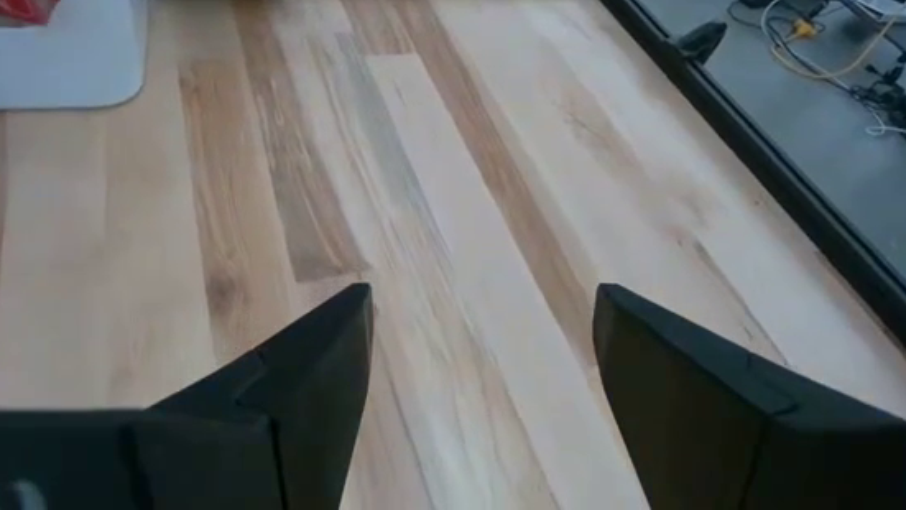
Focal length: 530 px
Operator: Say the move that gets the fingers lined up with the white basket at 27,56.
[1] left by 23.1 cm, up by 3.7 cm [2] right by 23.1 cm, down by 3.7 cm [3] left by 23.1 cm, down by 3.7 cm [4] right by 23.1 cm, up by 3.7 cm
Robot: [1] left by 23.1 cm, up by 3.7 cm
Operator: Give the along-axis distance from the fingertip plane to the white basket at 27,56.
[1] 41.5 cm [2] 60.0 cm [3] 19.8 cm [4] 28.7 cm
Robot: [3] 19.8 cm
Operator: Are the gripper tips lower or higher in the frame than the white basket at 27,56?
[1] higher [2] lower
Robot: [2] lower
